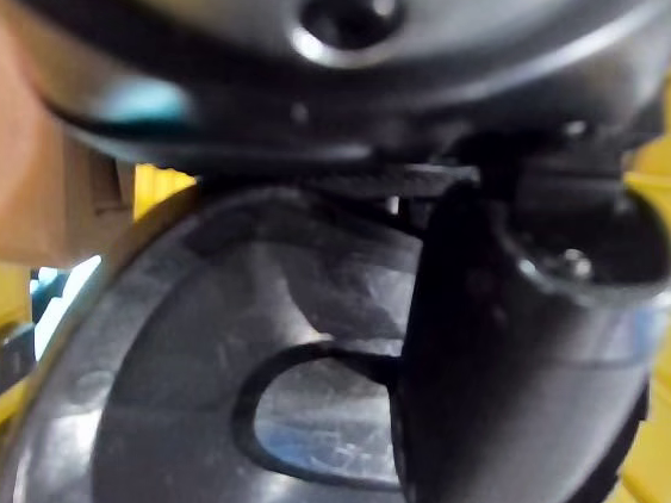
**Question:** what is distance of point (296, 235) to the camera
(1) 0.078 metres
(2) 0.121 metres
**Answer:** 1

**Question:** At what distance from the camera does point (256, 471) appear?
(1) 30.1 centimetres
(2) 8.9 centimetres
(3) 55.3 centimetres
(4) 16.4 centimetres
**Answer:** 2

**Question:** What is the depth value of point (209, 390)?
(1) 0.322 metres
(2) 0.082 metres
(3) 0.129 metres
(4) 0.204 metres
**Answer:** 2

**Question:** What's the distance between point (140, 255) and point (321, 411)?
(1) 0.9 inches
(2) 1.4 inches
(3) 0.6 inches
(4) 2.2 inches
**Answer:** 4

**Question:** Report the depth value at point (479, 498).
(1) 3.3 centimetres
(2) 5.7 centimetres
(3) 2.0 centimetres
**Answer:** 2

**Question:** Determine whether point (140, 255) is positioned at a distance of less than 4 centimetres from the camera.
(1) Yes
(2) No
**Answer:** 2

